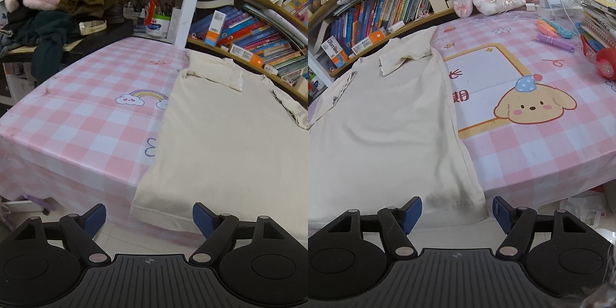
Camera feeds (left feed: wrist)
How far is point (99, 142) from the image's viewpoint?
18.8 cm

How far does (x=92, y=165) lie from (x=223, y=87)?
0.330 meters

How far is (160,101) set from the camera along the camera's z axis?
0.872 ft

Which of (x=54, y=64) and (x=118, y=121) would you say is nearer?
(x=118, y=121)

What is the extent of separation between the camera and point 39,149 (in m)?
0.168

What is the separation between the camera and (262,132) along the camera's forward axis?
0.909ft

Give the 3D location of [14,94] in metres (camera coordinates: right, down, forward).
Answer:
(-1.013, -0.455, 0.937)

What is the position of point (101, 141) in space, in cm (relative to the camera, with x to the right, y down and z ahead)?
(-5.8, -1.4, 19.0)

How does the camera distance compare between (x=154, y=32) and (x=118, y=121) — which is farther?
(x=154, y=32)

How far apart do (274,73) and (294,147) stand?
46.0cm

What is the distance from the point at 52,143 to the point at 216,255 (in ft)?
0.617

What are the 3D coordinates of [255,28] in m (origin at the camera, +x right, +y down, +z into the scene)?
(0.398, -0.499, 0.476)

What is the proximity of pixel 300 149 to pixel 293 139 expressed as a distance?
0.029 meters

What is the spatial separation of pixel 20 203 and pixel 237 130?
894 mm

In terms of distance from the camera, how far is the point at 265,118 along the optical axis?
0.321 m

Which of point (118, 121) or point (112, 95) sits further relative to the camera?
point (112, 95)

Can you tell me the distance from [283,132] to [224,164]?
0.226 m

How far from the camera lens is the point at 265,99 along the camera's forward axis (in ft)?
1.307

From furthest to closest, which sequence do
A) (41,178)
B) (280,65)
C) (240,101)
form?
(280,65), (240,101), (41,178)

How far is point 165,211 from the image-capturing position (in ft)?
0.534

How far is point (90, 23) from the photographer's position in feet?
1.358

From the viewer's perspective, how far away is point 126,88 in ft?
0.900

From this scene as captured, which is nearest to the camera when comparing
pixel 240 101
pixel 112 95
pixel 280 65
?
pixel 112 95
